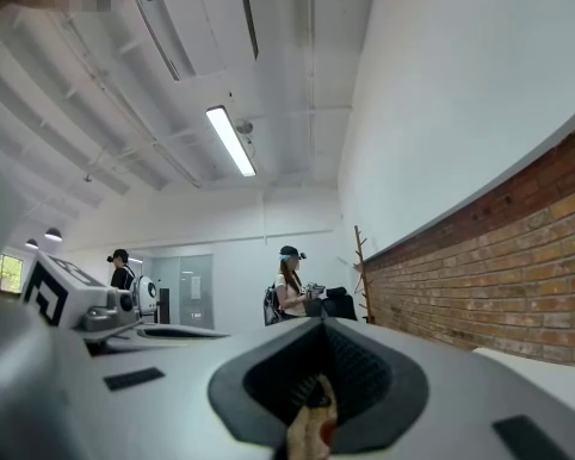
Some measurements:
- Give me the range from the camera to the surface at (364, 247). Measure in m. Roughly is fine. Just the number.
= 2.0
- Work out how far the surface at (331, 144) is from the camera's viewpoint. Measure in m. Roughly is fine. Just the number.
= 2.5
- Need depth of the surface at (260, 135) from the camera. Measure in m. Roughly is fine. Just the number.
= 2.5
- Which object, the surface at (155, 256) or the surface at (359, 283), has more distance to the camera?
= surface at (155, 256)
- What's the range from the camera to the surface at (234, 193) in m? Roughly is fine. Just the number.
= 3.7
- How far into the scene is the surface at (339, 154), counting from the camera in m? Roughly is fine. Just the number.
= 2.7
